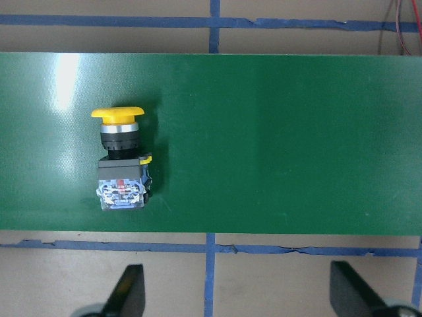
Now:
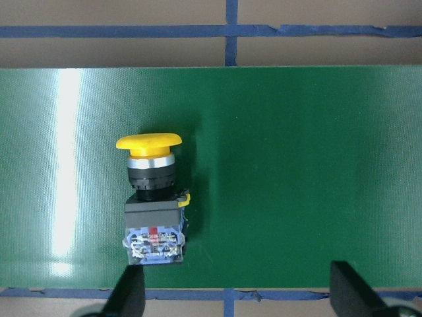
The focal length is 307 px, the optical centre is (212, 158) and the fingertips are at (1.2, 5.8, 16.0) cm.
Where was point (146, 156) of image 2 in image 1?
[115, 123]
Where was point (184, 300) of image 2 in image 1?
[173, 252]
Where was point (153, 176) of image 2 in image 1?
[120, 139]
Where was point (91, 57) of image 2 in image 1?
[91, 43]
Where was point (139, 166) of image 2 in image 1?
[109, 131]
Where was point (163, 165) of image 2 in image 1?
[128, 131]
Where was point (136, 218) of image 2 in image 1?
[106, 172]
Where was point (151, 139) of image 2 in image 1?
[118, 109]
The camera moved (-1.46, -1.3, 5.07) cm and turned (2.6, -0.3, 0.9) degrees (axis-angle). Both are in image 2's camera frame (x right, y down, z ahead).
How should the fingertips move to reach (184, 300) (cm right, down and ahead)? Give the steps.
Match in image 1: (173, 252)
Lens distortion: small
Corrected for the turn = (173, 252) rotated by (-2.6, 0.3, -0.9) degrees = (176, 268)
Shift in y = 268 − 300 = -32 px
Pixels from centre = 268 − 158 = 110 px
Depth = (focal length × move down − pixels from centre × move ahead) ÷ shift = (307 × (-1.3) − 110 × 5.07) ÷ (-32) = (-399.1 − 557.7) ÷ (-32) = -956.8 ÷ (-32) = 29.9 cm
Right of the camera = (x − centre x) × depth ÷ focal length = (184 − 212) × 29.9 ÷ 307 = -2.7 cm
Down from the camera = (y − centre y) × depth ÷ focal length = (300 − 158) × 29.9 ÷ 307 = 13.8 cm
From the fingertips = (right, down, depth) − fingertips = (-2.7, 13.8, 29.9) − (1.2, 5.8, 16.0) = (-3.9, 8.0, 13.9) cm
Between the fingers? no
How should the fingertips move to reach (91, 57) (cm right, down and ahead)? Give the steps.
Match in image 1: (91, 43)
Lens distortion: small
Corrected for the turn = (91, 43) rotated by (-2.6, 0.3, -0.9) degrees = (93, 61)
Shift in y = 61 − 57 = 4 px, too small to triangulate
Depth ≈ 26.7 cm
Right of the camera = (x − centre x) × depth ÷ focal length = (91 − 212) × 26.7 ÷ 307 = -10.5 cm
Down from the camera = (y − centre y) × depth ÷ focal length = (57 − 158) × 26.7 ÷ 307 = -8.8 cm
From the fingertips = (right, down, depth) − fingertips = (-10.5, -8.8, 26.7) − (1.2, 5.8, 16.0) = (-11.7, -14.6, 10.7) cm
Between the fingers? no
